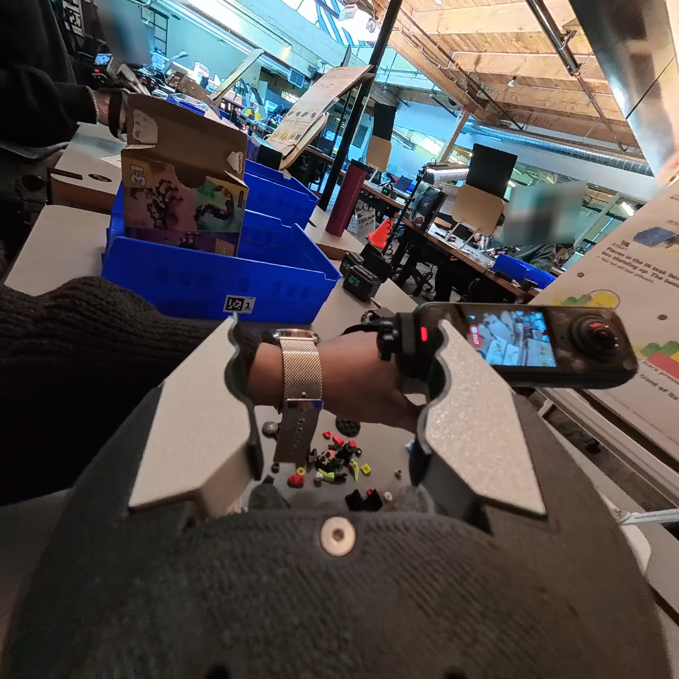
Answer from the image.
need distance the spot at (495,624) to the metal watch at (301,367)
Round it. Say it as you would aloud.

sixteen centimetres

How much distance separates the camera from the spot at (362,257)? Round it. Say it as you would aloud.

seventy-five centimetres

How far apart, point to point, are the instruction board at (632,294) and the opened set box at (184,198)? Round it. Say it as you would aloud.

fifty-four centimetres

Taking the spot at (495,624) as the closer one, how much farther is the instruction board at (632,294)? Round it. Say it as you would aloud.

twenty-seven centimetres

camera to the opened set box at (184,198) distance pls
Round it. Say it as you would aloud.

thirty-seven centimetres

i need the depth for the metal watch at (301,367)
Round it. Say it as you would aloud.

nineteen centimetres

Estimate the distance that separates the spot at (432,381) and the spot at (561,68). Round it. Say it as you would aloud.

seven hundred nineteen centimetres

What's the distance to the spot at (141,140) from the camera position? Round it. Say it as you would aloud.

thirty-five centimetres

